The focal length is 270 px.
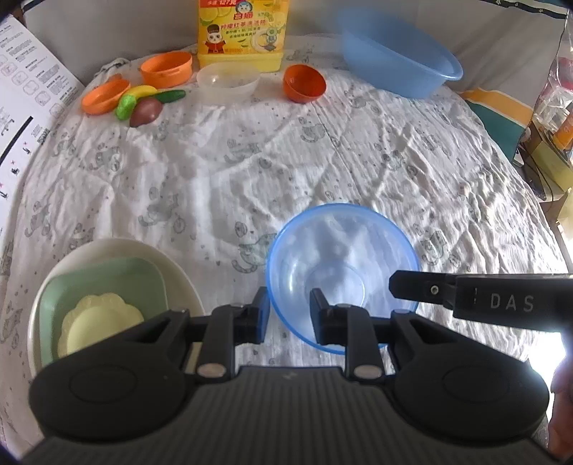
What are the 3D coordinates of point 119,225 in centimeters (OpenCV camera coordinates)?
(-16.9, -0.4, 22.6)

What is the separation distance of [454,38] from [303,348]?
0.754 m

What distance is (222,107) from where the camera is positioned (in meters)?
0.339

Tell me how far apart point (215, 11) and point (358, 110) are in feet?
0.922

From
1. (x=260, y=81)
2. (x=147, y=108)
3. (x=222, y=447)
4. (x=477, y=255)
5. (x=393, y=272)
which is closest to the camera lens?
(x=222, y=447)

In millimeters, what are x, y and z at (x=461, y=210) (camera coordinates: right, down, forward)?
(219, -24, 288)

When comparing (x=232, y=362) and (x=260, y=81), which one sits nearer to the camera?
(x=232, y=362)

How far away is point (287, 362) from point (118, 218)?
0.211 m

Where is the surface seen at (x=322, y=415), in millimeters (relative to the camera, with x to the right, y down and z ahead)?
(7, 40, 46)

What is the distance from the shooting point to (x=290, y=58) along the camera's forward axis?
44.1cm

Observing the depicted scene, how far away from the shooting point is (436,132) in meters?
0.380

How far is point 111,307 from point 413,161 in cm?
38.7

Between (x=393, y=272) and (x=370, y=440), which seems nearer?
(x=370, y=440)

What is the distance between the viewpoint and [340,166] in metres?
0.305

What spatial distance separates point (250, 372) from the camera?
6.0 cm

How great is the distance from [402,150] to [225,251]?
27.7 centimetres

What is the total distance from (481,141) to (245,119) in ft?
1.439

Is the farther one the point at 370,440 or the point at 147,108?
the point at 147,108

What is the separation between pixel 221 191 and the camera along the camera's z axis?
0.262 metres

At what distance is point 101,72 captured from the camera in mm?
385

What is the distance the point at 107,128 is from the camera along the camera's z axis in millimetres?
303

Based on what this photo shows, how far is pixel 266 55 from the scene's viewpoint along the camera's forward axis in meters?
0.382

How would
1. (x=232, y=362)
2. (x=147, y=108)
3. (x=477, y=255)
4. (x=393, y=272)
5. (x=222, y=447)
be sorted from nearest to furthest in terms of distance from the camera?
1. (x=222, y=447)
2. (x=232, y=362)
3. (x=393, y=272)
4. (x=477, y=255)
5. (x=147, y=108)
